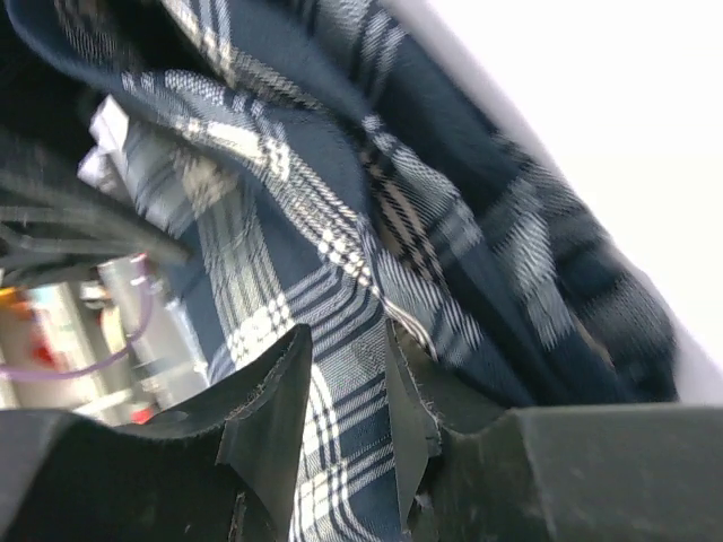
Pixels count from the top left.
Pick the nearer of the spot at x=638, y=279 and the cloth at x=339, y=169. The spot at x=638, y=279
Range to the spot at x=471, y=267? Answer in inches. 5.0 inches
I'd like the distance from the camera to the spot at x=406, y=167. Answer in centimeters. 13.6 centimeters
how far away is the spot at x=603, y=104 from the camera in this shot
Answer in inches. 3.8 inches
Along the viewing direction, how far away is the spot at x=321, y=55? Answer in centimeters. 14.3 centimeters
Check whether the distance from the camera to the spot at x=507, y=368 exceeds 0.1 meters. Yes
